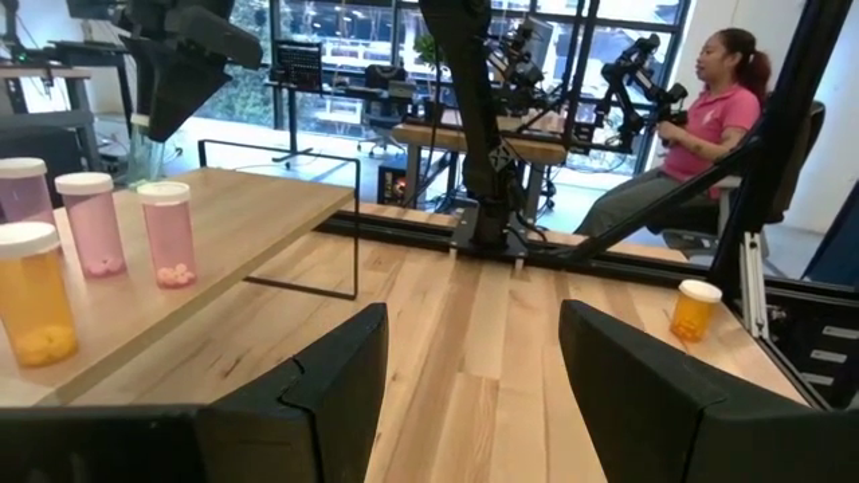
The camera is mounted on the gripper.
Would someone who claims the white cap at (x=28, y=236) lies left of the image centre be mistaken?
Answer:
no
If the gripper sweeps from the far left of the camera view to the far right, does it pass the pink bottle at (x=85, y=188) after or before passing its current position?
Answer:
before
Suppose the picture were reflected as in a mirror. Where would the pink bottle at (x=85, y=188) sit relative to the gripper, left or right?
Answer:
right
